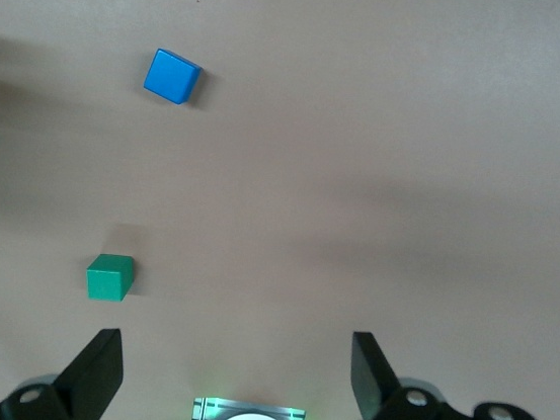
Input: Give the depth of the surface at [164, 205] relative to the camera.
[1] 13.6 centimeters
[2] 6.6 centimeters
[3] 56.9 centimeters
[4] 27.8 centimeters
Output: [3] 56.9 centimeters
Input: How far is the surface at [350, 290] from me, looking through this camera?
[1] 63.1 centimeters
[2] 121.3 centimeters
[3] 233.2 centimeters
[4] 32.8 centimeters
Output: [1] 63.1 centimeters
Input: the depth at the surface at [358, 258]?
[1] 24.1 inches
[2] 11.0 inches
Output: [1] 24.1 inches
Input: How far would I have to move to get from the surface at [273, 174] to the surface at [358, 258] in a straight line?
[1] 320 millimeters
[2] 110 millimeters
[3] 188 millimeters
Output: [3] 188 millimeters
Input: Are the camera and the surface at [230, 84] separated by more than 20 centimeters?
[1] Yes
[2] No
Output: [1] Yes
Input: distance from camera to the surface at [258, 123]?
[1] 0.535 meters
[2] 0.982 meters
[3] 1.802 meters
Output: [1] 0.535 meters
